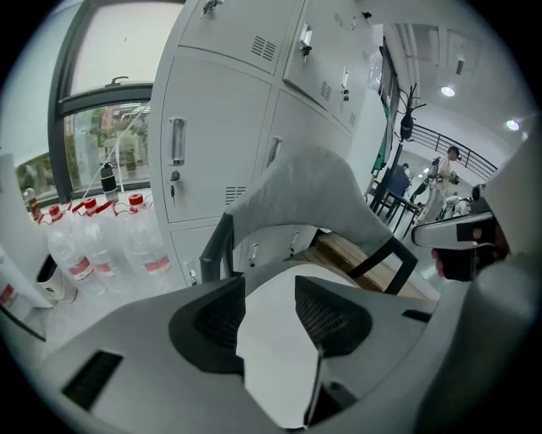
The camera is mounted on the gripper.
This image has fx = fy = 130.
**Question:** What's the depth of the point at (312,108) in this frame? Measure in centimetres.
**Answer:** 38.5 centimetres

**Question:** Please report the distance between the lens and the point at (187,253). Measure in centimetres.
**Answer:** 40.2 centimetres

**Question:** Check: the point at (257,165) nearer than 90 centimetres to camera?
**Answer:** yep

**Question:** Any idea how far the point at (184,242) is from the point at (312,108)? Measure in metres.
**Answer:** 0.660 metres

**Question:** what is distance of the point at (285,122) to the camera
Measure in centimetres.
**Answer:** 36.5 centimetres

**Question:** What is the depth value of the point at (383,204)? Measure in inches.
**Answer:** 59.0 inches

